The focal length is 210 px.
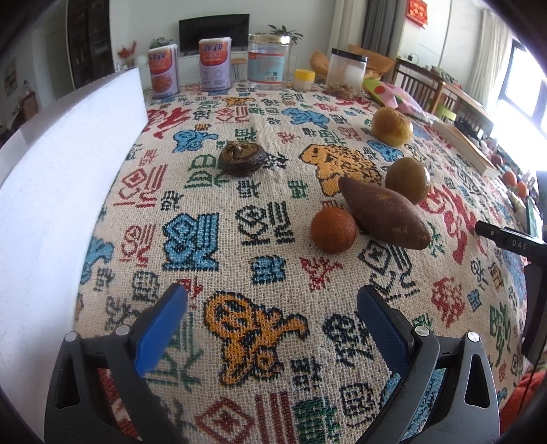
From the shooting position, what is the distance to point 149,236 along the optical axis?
14.4 cm

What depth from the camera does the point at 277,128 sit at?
0.26m

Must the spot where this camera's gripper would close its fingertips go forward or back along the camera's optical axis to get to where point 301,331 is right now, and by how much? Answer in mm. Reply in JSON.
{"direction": "back", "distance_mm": 20}

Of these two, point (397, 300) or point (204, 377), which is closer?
point (204, 377)

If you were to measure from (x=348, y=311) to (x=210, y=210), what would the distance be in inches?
4.96

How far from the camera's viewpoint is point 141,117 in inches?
9.43

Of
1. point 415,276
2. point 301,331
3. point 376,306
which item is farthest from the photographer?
point 415,276

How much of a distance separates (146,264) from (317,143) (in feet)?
0.74

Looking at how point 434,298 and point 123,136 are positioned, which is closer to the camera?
point 434,298

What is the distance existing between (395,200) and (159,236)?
17.8cm

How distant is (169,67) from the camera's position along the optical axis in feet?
0.99

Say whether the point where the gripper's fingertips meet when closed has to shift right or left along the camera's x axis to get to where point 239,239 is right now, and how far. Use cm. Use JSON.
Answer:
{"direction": "left", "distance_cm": 2.2}

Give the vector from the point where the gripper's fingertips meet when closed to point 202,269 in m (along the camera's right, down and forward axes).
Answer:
(-0.045, -0.006, 0.001)

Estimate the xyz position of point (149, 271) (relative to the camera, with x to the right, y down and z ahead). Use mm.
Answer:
(-84, 31, 126)

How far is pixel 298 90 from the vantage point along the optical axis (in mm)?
396

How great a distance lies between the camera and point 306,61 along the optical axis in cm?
210.9

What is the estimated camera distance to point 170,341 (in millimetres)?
100

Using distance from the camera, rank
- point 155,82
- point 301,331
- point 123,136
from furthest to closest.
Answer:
point 155,82
point 123,136
point 301,331

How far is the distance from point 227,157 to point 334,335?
0.533 ft

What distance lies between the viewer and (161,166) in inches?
7.74

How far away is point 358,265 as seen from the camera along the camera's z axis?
140 millimetres

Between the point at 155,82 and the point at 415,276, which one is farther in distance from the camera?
the point at 155,82

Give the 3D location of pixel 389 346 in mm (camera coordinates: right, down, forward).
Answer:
(50, 51, 68)

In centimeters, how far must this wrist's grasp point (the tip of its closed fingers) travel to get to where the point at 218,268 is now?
3.5

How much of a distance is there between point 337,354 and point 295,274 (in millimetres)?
58

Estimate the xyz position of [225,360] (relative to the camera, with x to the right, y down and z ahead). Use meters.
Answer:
(-0.025, 0.074, 0.098)

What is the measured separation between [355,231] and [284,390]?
4.26 inches
